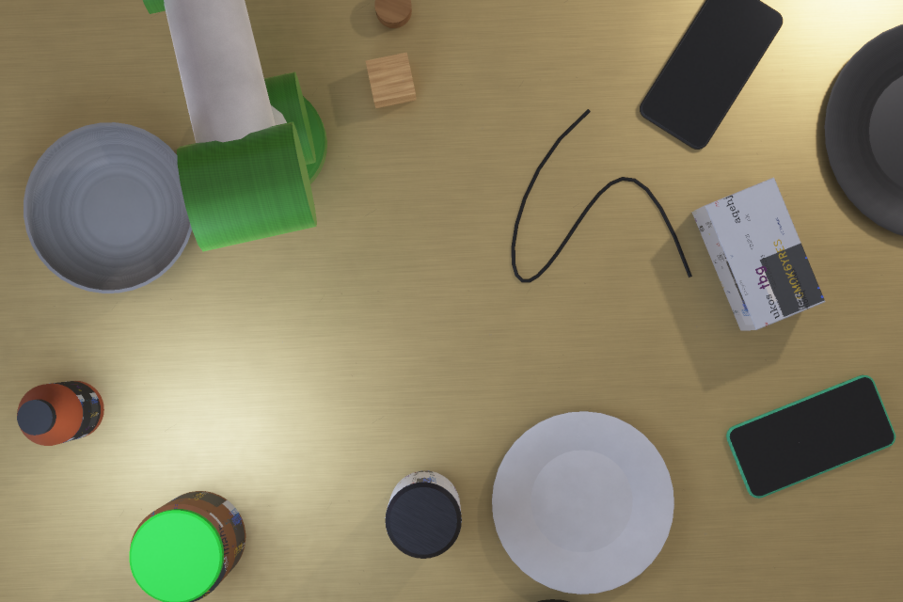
I want to know how far the bottle seen at (59, 412) is from the camera.
133 cm
Does the phone seen at (811, 436) sit beyond the 250 cm mark from the camera? Return a boolean.
false
At what distance from the camera does the plate seen at (582, 502) appear?
145 cm
is the spot at (306, 157) further away than 170 cm from cam
Return a boolean.
false
How much distance separates the camera from the spot at (751, 246)?
139 cm
What distance separates the phone seen at (811, 436) from the bottle seen at (59, 412)?
68 cm
Tell me the distance from the viewpoint to the spot at (182, 125).
146 cm
